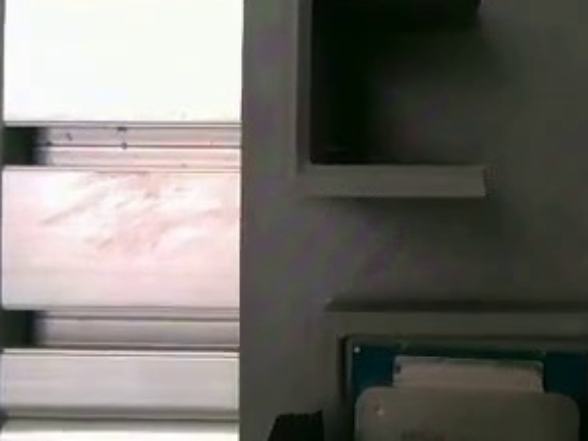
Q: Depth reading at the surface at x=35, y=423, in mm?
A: 190 millimeters.
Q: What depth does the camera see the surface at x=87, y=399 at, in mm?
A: 187 millimeters.
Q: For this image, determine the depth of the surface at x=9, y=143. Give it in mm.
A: 186 millimeters.
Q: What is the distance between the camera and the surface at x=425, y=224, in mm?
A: 165 millimeters.
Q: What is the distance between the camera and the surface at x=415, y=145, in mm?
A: 164 millimeters.
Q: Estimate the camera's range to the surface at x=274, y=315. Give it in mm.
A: 171 millimeters.
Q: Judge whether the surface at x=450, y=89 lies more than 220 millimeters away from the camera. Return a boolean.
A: False
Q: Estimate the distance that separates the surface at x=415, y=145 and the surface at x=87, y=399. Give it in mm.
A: 91 millimeters.
